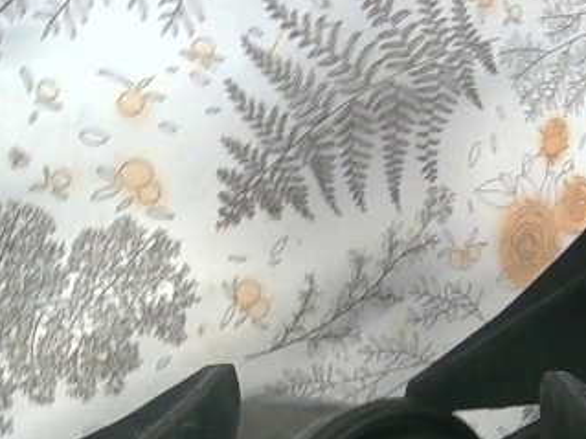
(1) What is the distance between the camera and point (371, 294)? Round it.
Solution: 31 centimetres
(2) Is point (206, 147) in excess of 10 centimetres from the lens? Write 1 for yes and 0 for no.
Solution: 1
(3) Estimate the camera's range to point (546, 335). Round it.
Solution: 21 centimetres
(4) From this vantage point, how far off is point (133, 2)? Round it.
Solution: 26 centimetres
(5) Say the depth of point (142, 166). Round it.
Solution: 26 centimetres
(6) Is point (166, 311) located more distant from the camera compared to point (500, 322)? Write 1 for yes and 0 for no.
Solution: 1
